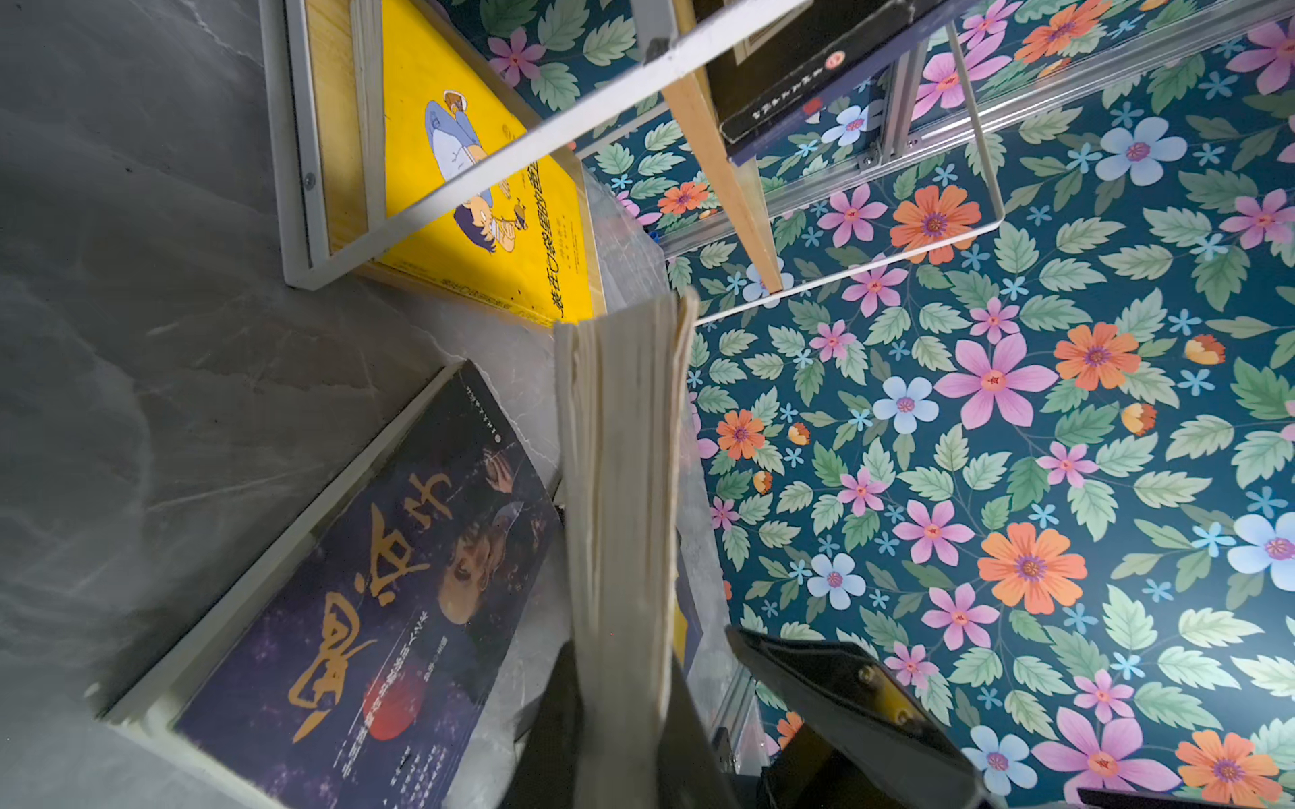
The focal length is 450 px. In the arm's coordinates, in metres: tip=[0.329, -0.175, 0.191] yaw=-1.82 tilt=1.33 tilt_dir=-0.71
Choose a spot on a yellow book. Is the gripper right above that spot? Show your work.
Yellow book: pixel (510, 251)
Where the gripper would land: (243, 697)
Offset right in the image ≈ 0.049 m
Offset up in the image ≈ 0.248 m
Image right, in the arm's axes = (cos(yaw), sin(yaw)) = (cos(-1.82), sin(-1.82)) = (-0.247, -0.969)
Image up, in the arm's axes = (-sin(yaw), cos(yaw)) = (0.969, -0.247)
Move = offset right · image right + offset up · image up = 0.049 · (-0.247, -0.969) + 0.248 · (0.969, -0.247) = (0.228, -0.109) m
Goal = tip + move = (0.329, -0.175) + (0.228, -0.109) = (0.557, -0.284) m
Distance to move = √(0.228² + (-0.109)²) = 0.253 m
Lined up (within 0.02 m)? 0.253 ≥ 0.02, so no
